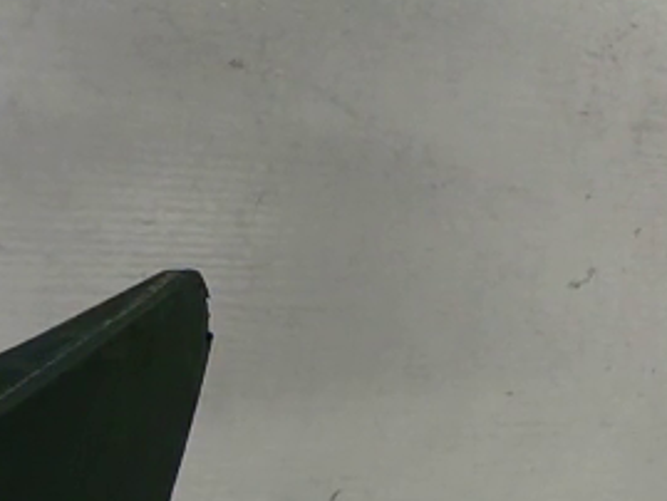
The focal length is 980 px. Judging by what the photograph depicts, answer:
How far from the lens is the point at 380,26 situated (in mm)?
260

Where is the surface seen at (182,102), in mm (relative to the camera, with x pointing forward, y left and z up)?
(254, 37, 38)

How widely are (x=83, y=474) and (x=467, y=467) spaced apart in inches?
8.52

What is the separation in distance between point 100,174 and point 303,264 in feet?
0.193

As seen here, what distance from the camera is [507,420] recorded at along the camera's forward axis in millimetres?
312

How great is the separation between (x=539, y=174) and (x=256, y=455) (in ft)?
0.381

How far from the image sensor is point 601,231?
0.298 metres

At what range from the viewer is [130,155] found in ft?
0.837

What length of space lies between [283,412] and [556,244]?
0.313 feet

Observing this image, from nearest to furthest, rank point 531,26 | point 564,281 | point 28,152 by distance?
point 28,152
point 531,26
point 564,281

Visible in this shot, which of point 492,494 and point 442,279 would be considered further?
point 492,494

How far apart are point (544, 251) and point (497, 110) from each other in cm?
4.8

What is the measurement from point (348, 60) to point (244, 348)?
0.085m

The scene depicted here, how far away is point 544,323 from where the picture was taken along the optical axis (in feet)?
0.997

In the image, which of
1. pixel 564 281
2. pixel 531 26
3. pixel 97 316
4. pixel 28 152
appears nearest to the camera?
pixel 97 316

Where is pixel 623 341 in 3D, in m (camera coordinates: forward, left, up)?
(0.315, -0.096, -0.030)

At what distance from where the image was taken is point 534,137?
0.925ft

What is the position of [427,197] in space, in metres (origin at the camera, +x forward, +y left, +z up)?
(0.279, -0.027, 0.015)

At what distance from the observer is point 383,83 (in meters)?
0.265

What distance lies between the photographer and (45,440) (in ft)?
0.346

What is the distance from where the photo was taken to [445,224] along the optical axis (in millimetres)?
284

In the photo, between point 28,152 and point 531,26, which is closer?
point 28,152

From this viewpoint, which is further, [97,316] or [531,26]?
[531,26]
